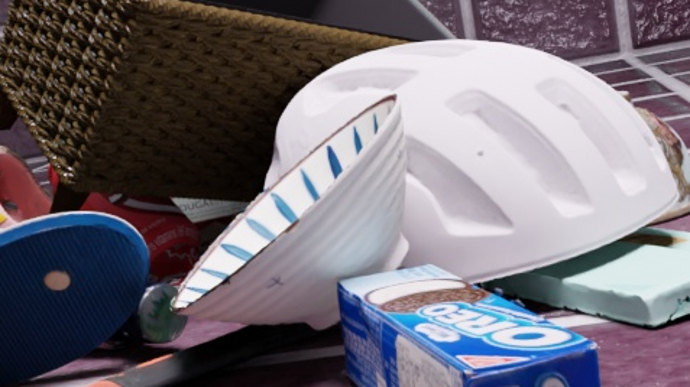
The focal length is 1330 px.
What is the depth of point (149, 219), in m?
1.069
